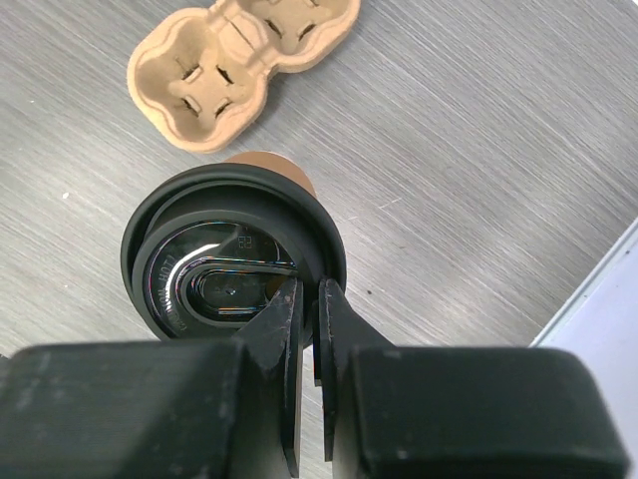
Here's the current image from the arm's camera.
estimated depth of pixel (346, 196) (centimeters):
41.9
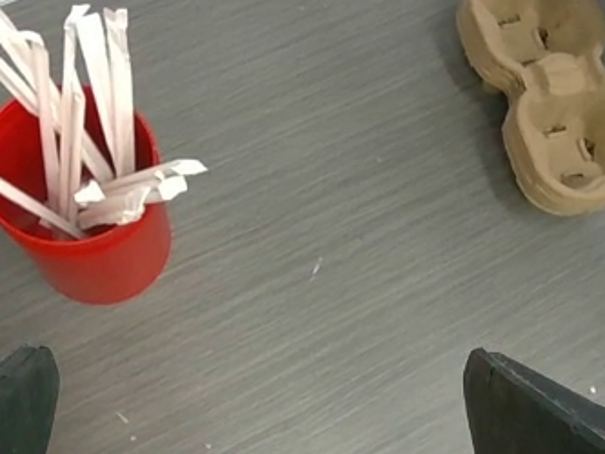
estimated depth of pixel (553, 338) (centimeters):
57.9
